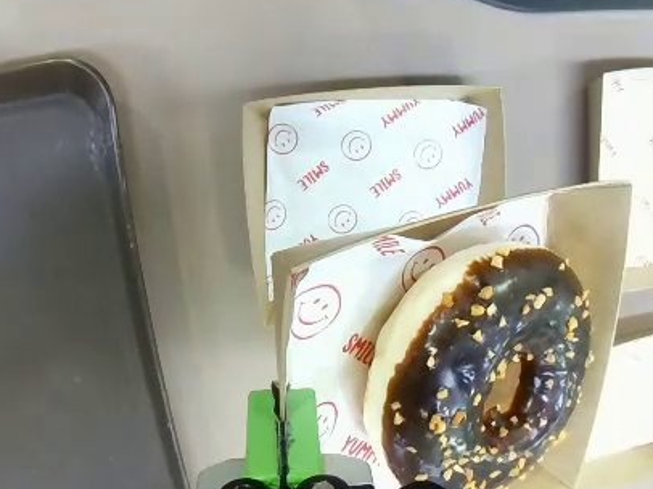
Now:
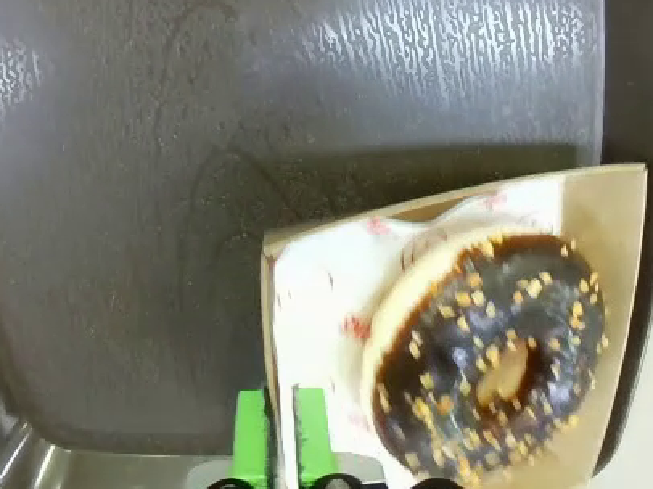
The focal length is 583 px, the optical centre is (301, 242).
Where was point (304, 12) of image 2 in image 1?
[0, 363]
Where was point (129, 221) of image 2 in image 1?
out of view
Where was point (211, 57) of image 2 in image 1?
out of view
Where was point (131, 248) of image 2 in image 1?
out of view
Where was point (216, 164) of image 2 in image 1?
out of view
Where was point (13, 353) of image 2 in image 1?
out of view
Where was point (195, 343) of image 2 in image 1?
out of view
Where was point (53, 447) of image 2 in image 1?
out of view
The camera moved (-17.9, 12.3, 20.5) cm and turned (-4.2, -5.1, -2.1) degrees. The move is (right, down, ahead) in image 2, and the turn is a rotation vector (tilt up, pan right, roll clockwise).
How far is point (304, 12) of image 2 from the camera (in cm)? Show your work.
In image 1: (0, 363)
Lens distortion: too large to triangulate
Depth by eye ≈ 17.7 cm
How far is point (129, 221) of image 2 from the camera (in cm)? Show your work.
In image 1: out of view, so can't triangulate
Depth by eye ≈ 20.6 cm
